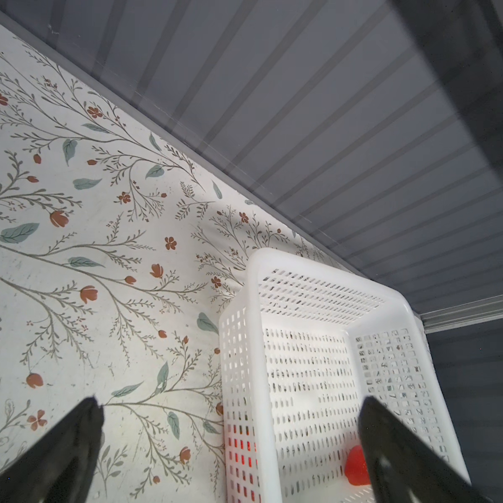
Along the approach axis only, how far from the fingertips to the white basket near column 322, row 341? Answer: around 27.5 centimetres
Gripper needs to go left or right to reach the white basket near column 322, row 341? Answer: right
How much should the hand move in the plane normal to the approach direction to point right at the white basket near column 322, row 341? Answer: right: 14.8 centimetres; down: 23.1 centimetres
